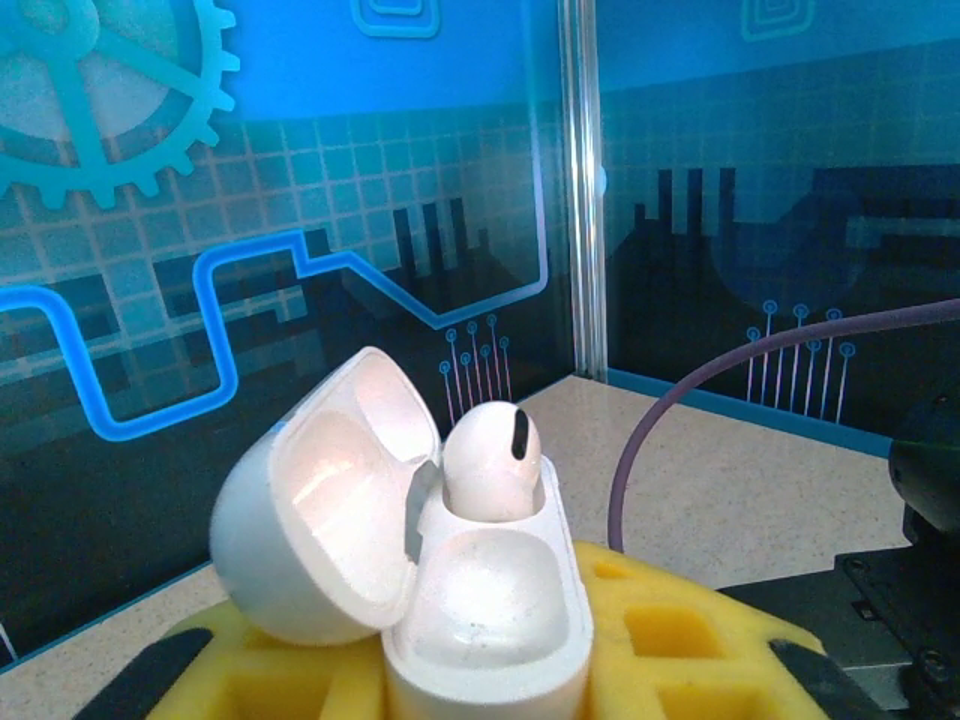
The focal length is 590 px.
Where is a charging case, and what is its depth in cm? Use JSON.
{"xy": [482, 618], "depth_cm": 5.9}
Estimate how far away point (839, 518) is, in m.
0.539
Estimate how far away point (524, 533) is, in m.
0.071
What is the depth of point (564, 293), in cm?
90.5
